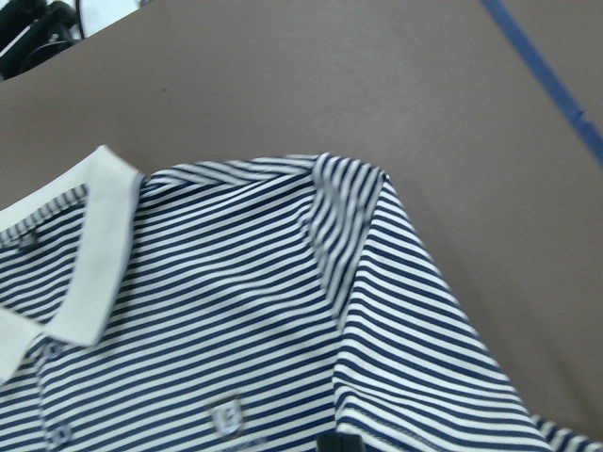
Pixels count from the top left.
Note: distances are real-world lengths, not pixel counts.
Query: How far do you reckon the spot at pixel 219,358 is from the spot at pixel 528,173?
Result: 0.200 m
Query: What's the z-distance of the spot at pixel 197,357 from the camera?
Result: 0.249 m
Query: Which of the spot at pixel 554,76 and the spot at pixel 257,88 is at the greater distance from the camera?
Result: the spot at pixel 257,88
